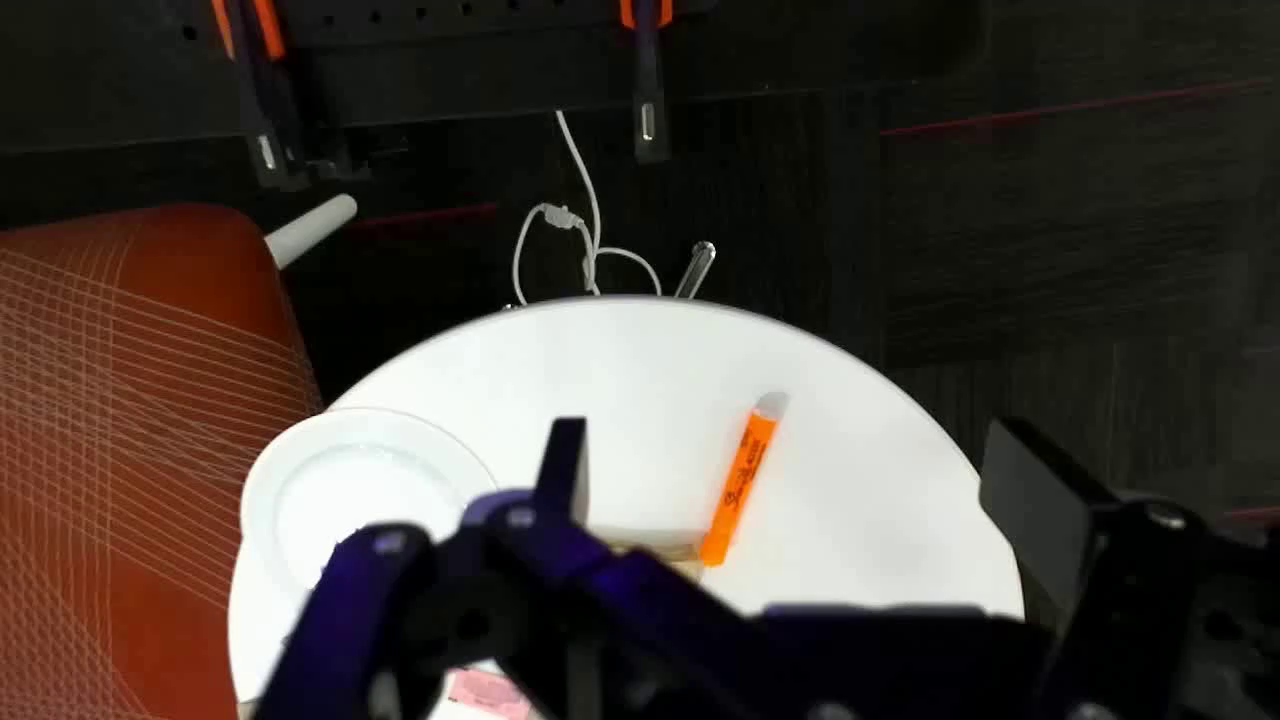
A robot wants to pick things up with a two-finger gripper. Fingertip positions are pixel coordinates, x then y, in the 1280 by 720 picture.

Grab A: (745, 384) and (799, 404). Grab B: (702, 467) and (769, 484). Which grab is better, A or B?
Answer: B

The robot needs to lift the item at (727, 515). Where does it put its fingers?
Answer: [[705, 481], [757, 497]]

